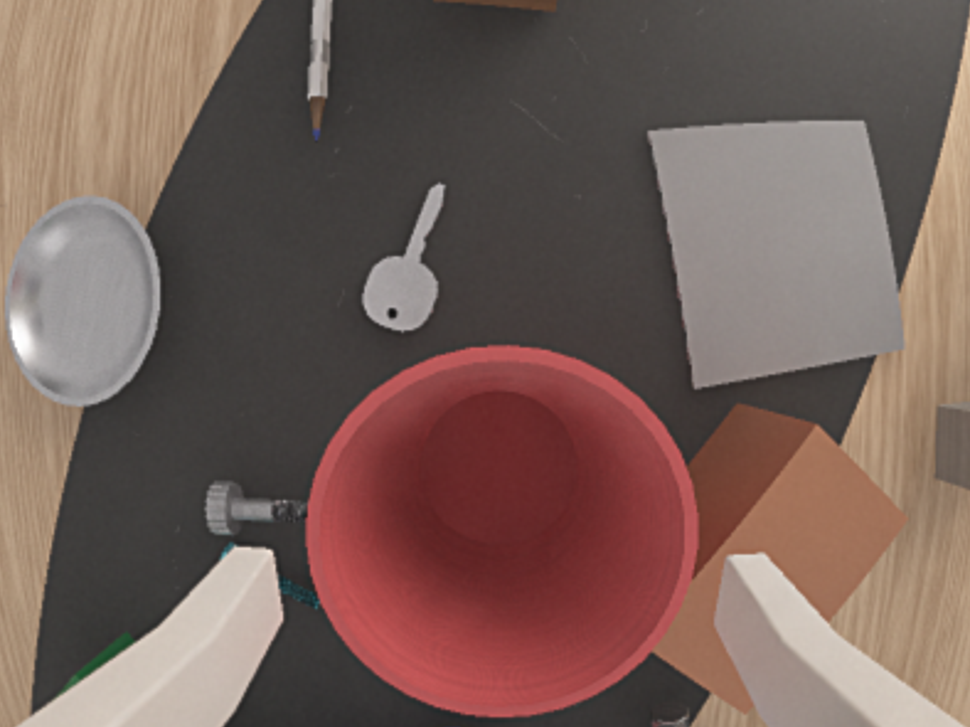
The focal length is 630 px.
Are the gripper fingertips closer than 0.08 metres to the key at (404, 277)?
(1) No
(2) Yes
(1)
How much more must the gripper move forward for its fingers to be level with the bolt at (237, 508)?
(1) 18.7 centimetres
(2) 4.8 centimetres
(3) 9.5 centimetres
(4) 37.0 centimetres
(3)
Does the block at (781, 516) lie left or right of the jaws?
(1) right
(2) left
(1)
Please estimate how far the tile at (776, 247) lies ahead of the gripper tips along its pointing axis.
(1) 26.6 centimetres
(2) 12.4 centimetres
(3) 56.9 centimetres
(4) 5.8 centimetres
(2)
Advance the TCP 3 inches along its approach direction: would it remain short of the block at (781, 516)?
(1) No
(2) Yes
(1)
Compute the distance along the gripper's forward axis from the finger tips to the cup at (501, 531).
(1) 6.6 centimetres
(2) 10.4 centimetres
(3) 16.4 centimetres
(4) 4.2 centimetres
(2)
